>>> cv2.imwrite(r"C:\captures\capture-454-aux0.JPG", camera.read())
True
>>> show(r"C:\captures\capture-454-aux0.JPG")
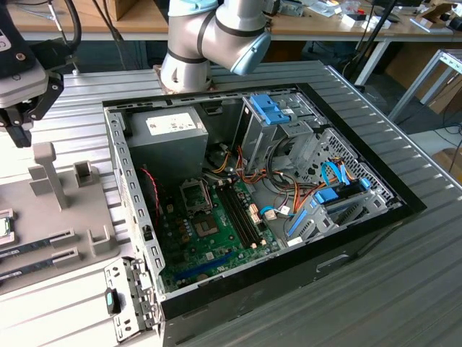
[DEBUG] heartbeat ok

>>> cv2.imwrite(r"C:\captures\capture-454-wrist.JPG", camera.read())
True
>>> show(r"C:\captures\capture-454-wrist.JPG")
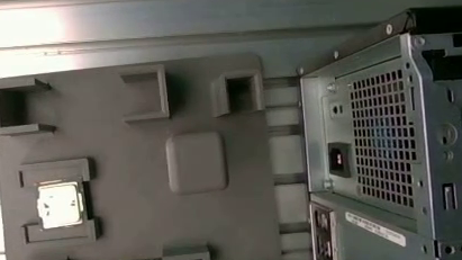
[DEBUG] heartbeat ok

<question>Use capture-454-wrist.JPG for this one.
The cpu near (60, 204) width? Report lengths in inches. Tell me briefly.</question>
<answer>The cpu near (60, 204): about 1.4 inches.</answer>
